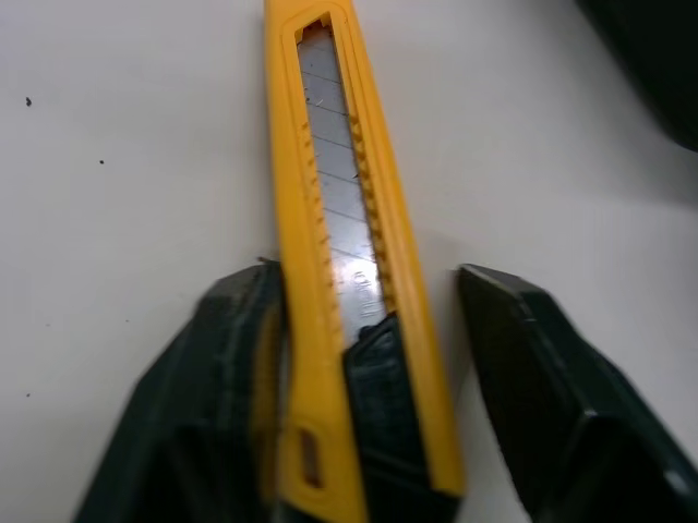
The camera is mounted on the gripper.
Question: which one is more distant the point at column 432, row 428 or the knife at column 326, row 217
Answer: the knife at column 326, row 217

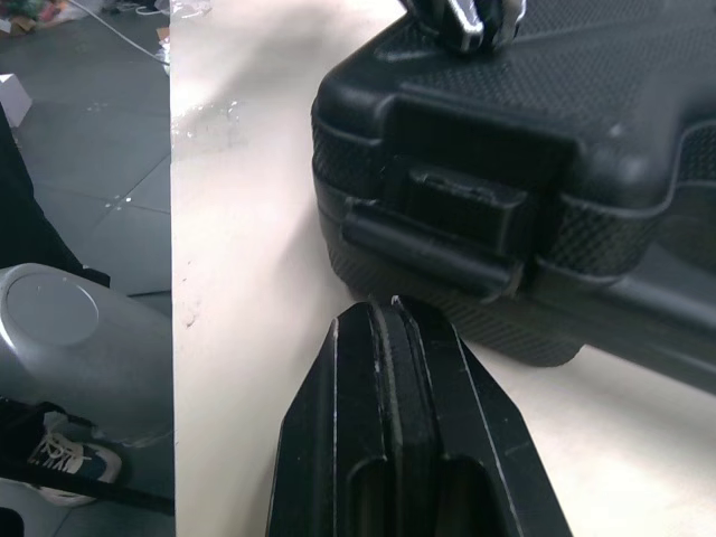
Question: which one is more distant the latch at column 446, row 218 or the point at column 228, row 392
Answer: the point at column 228, row 392

